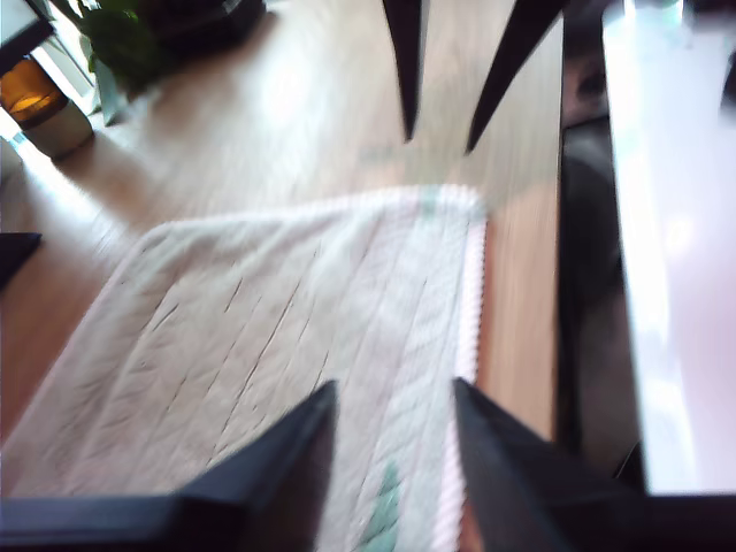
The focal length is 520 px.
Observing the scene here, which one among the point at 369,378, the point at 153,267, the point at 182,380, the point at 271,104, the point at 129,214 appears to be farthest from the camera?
the point at 271,104

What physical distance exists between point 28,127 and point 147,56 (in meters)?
0.152

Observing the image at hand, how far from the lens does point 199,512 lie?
0.062m

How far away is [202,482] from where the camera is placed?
85mm

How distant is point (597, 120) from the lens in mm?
354

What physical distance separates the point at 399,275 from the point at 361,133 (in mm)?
164

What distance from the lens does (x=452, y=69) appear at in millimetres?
437

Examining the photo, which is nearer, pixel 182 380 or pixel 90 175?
pixel 182 380

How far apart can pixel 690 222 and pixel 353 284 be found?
18.0cm

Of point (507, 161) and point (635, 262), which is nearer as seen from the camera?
point (635, 262)

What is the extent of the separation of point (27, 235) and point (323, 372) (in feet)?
1.169

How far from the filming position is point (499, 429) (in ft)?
0.332

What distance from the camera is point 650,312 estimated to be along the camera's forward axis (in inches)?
9.36

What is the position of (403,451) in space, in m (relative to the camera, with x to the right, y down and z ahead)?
(0.012, 0.074, 0.228)

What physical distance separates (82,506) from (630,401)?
0.211 m

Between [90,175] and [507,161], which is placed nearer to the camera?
[507,161]

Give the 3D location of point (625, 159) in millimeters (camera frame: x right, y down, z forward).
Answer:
(147, -73, 309)

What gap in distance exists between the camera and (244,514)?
74 millimetres

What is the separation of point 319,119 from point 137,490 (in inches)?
12.61

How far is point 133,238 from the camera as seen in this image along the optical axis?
16.56 inches

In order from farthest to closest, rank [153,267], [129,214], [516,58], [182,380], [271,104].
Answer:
[271,104] → [129,214] → [153,267] → [182,380] → [516,58]

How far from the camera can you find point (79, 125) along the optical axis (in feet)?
1.867

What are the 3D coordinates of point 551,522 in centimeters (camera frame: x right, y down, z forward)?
(2.4, 3.4, 7.3)
